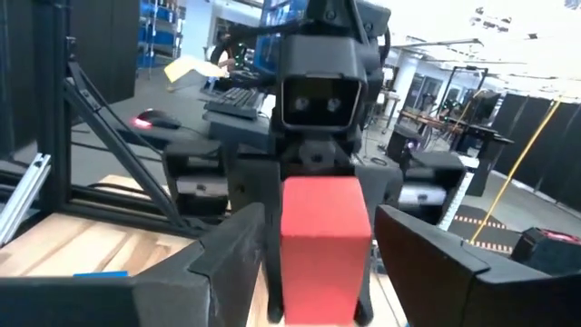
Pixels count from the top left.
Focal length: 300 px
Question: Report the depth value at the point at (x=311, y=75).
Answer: Roughly 6.1 in

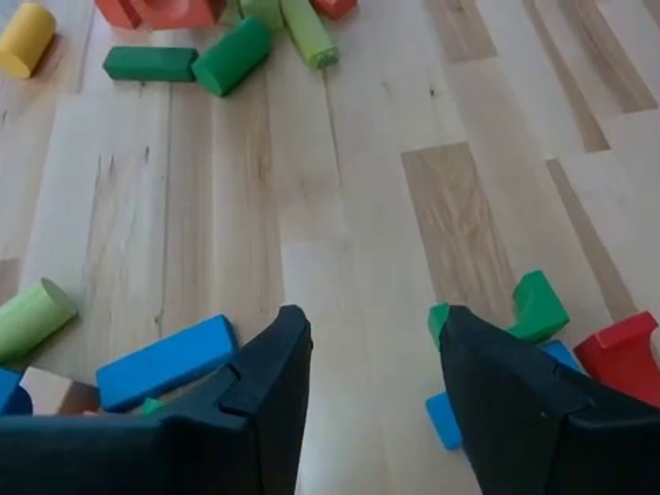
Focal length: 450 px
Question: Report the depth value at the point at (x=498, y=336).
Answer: Roughly 3.3 in

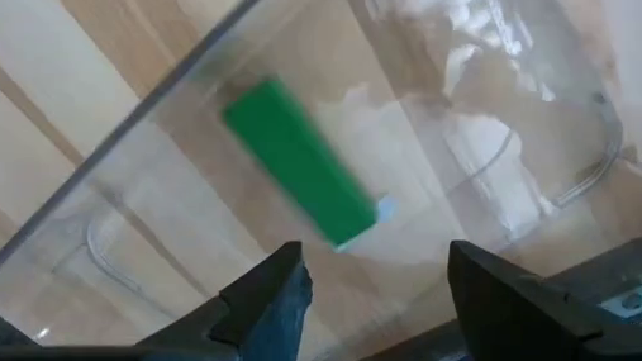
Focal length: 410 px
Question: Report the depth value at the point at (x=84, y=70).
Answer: Roughly 6.5 in

